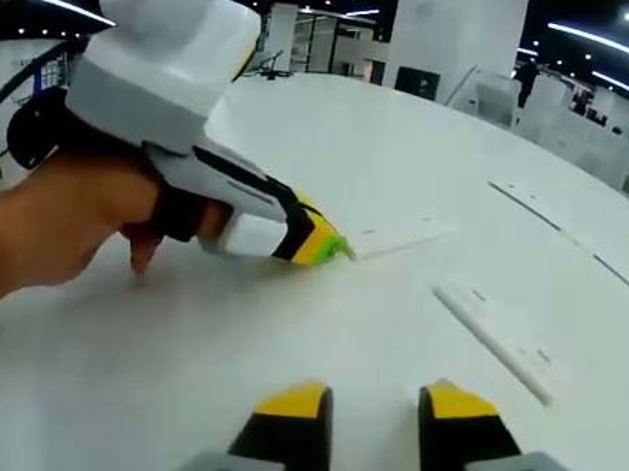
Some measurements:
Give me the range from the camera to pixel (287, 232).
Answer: 16.0 cm
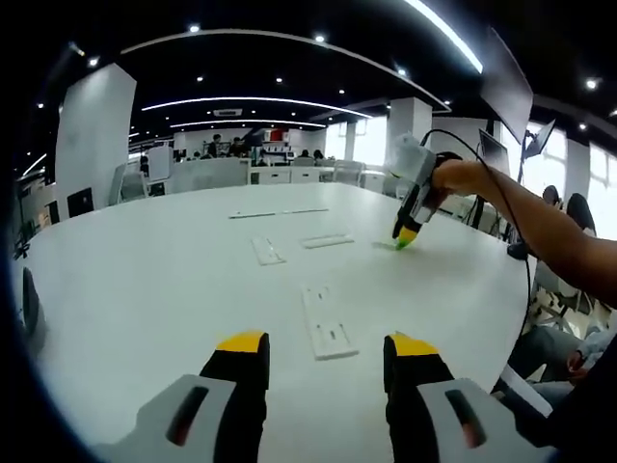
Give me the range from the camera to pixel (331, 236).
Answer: 42.7 cm
